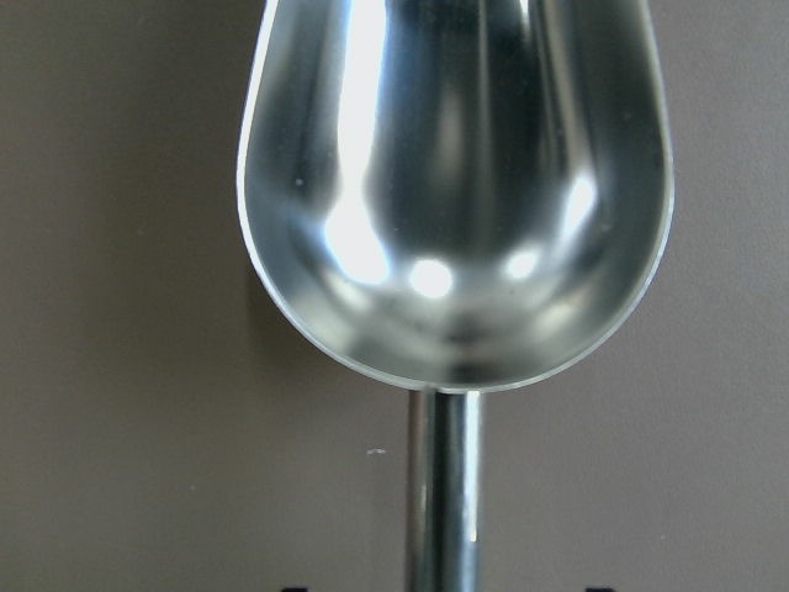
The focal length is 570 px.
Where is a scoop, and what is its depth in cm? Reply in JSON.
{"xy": [456, 188], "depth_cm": 14.9}
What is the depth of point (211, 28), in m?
0.163
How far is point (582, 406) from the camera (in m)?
0.180
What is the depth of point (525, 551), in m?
0.187
